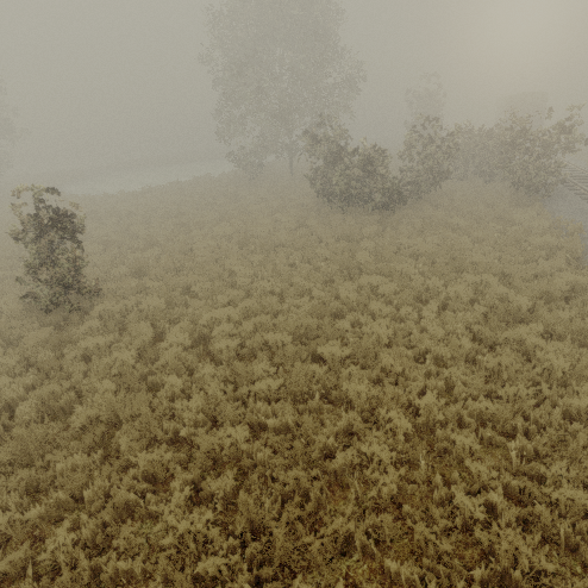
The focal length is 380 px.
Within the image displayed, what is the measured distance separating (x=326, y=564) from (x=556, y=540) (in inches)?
109

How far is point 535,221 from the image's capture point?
1389 cm

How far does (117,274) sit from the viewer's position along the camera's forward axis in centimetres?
1374

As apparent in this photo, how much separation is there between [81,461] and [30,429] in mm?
1634

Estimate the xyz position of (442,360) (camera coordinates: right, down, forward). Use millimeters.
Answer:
(3101, 1379, 7670)

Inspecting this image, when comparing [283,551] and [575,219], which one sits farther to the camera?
[575,219]

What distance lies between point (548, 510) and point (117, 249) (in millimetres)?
17398

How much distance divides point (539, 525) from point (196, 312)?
8.51 meters

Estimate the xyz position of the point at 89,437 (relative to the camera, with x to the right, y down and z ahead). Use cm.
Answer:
(-325, 231, 644)

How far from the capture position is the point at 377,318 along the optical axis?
9.21 m

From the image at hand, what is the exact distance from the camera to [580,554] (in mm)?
4071

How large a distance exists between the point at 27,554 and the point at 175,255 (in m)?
11.2

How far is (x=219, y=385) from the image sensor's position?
7.69 meters

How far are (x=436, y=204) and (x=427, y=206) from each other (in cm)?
160

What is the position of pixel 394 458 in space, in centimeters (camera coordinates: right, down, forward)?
(142, 230, 519)

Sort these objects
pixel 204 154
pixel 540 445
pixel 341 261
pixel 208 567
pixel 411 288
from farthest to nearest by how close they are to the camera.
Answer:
pixel 204 154, pixel 341 261, pixel 411 288, pixel 540 445, pixel 208 567

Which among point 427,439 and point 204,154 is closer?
point 427,439

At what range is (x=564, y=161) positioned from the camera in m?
25.5

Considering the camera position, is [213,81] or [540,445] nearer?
[540,445]

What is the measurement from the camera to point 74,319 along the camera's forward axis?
35.1 feet

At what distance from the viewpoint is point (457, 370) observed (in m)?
6.96

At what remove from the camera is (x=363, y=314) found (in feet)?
32.1

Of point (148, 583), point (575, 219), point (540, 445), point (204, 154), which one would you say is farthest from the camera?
point (204, 154)
